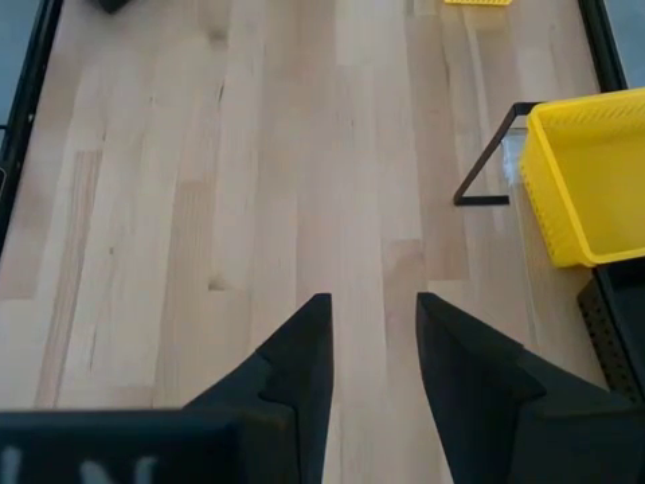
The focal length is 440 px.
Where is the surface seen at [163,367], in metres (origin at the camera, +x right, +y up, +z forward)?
(-0.163, -0.128, 0.447)

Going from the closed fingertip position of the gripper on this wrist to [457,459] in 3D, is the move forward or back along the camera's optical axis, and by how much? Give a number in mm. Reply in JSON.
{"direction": "back", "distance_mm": 27}

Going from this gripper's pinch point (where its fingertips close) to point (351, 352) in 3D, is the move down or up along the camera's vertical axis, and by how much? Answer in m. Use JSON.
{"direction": "down", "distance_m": 0.096}

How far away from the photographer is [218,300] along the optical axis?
1.539ft

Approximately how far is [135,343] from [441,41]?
52.8 cm

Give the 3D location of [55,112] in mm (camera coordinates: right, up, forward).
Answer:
(-334, 163, 547)

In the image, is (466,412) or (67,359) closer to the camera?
(466,412)

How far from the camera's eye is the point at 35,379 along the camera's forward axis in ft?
1.46

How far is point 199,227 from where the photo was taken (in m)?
0.49

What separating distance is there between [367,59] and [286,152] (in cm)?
17.0

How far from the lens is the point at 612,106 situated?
306 millimetres

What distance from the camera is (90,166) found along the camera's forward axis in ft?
1.71

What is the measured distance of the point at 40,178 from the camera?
0.52 metres

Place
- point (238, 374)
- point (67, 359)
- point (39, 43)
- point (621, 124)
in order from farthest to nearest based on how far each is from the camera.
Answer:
point (39, 43), point (67, 359), point (621, 124), point (238, 374)

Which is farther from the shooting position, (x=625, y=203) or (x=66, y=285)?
(x=66, y=285)

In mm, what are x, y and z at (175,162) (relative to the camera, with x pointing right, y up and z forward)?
(-175, 95, 521)

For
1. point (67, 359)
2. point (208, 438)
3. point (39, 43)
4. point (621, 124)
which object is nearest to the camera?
point (208, 438)

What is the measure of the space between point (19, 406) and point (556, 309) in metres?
0.56

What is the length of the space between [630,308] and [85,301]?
506mm

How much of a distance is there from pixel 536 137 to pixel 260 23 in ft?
1.43

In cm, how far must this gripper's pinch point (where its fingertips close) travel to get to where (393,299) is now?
36.8

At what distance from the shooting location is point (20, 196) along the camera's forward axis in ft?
1.68

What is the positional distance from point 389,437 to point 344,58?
1.494ft

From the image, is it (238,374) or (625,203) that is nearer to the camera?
(238,374)

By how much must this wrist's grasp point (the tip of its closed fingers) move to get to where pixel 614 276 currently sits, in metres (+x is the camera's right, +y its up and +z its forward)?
(0.186, -0.005, 0.181)

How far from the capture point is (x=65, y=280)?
0.48 meters

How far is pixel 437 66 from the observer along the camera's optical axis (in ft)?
1.84
